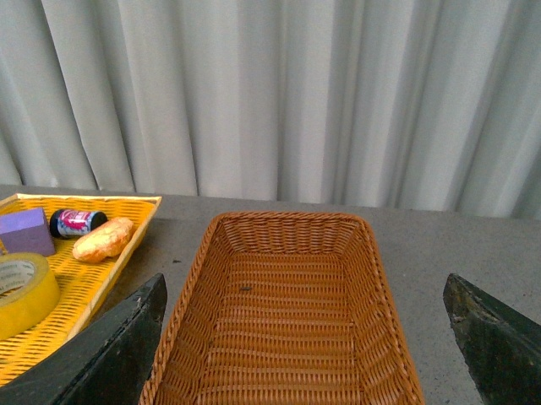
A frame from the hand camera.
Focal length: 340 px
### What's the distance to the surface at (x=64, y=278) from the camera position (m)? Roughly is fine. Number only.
0.50

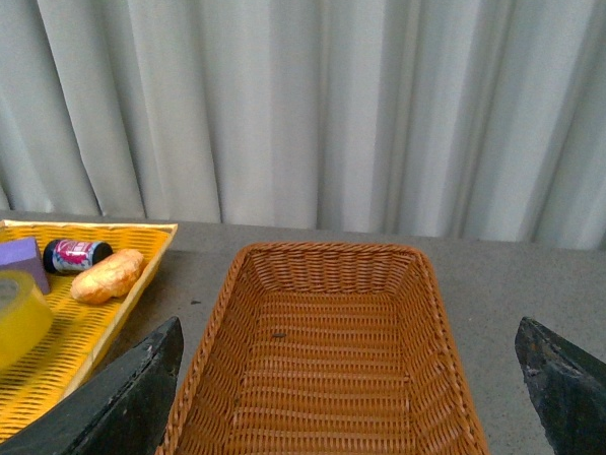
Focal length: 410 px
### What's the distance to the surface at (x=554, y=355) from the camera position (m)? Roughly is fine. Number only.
0.08

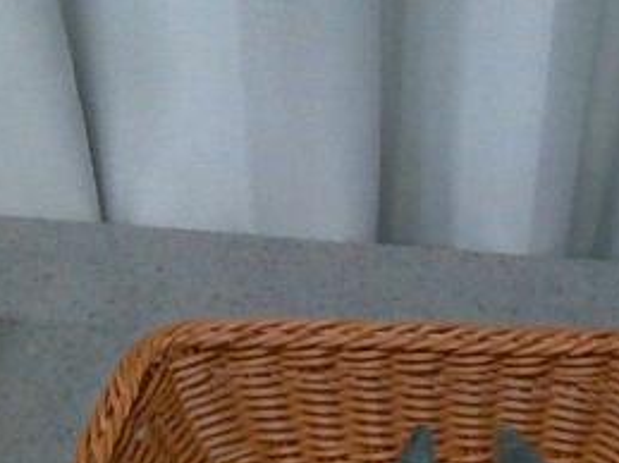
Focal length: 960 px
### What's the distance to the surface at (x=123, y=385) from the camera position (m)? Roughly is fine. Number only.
0.38

